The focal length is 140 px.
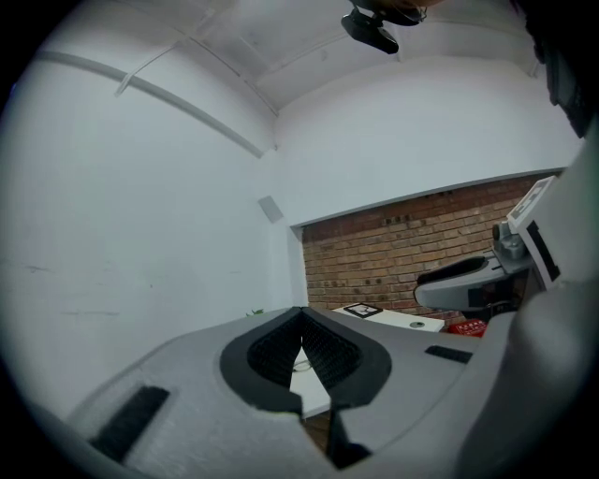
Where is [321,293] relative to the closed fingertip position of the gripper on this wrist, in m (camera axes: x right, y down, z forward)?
(0.175, 0.399, 1.010)

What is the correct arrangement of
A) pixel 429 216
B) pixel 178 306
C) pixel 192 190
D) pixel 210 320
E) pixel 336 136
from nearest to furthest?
pixel 178 306 < pixel 210 320 < pixel 192 190 < pixel 429 216 < pixel 336 136

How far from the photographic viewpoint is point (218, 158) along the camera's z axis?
85.5 centimetres

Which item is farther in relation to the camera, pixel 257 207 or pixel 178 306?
pixel 257 207

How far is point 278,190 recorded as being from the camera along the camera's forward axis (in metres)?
1.165

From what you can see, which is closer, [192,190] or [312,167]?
[192,190]

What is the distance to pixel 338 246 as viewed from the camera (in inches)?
43.41

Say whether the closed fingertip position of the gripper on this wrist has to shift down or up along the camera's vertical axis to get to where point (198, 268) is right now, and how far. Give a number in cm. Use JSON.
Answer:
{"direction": "down", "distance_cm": 10.2}

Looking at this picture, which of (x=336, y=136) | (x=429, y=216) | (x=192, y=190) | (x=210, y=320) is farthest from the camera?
(x=336, y=136)

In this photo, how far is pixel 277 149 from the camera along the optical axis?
140.0 cm

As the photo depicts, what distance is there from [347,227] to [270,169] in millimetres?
823

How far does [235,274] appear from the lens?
2.738ft

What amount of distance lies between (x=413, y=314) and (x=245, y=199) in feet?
4.848

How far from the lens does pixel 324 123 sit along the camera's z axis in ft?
3.705

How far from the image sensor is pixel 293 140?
130.0 centimetres

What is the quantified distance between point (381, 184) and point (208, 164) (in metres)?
1.168

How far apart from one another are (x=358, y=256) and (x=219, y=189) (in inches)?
43.08

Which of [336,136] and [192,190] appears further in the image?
[336,136]

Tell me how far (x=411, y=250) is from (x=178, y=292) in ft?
4.547

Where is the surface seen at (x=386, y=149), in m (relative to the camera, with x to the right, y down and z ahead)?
(0.628, -0.653, 0.828)

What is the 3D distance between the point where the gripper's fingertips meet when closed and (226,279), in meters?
0.825

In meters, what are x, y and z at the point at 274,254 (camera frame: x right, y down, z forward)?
(-0.206, 0.126, 1.159)

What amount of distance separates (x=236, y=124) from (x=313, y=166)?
0.763 metres

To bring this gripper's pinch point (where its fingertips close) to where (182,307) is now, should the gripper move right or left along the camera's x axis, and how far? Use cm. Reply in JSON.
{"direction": "left", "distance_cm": 57.1}

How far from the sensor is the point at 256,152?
1190 millimetres

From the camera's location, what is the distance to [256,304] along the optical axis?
92.1 cm

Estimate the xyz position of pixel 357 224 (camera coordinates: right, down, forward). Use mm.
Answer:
(452, -108, 1041)
